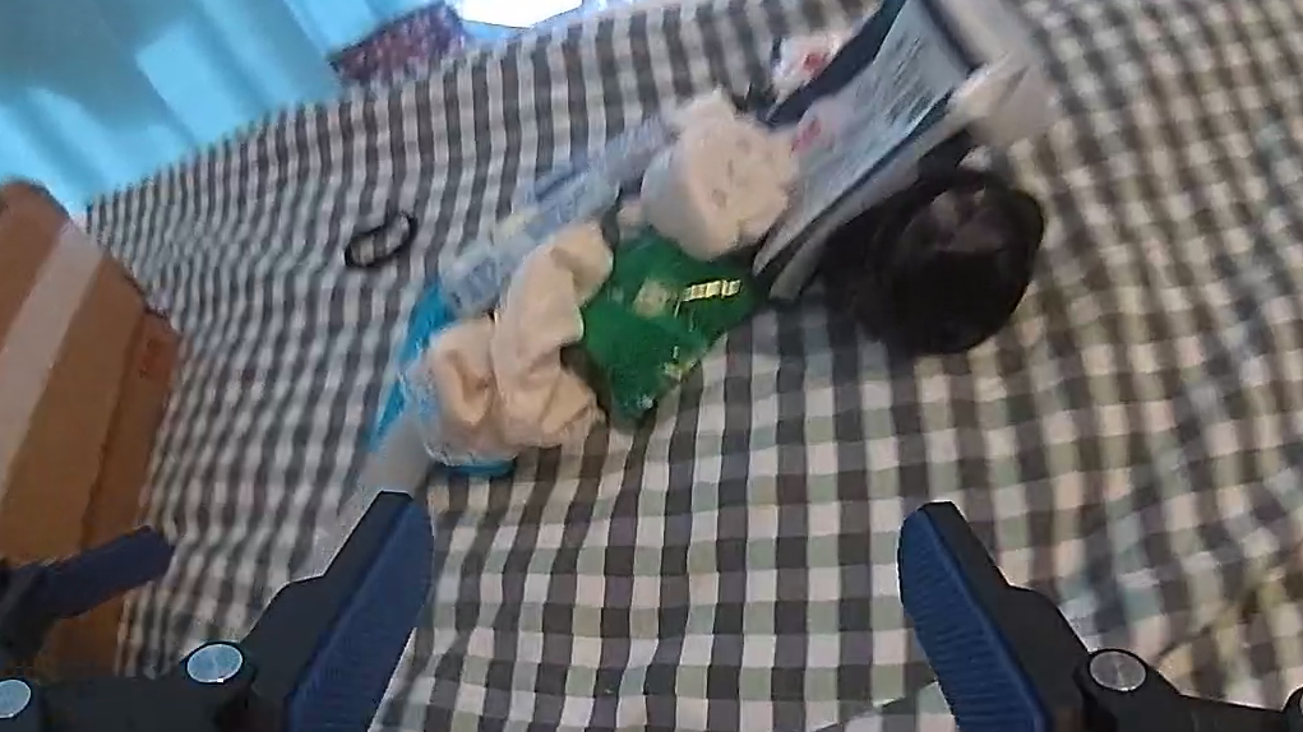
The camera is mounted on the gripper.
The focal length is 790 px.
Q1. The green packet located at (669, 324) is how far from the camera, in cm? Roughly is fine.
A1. 28 centimetres

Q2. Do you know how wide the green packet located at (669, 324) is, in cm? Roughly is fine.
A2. 6 centimetres

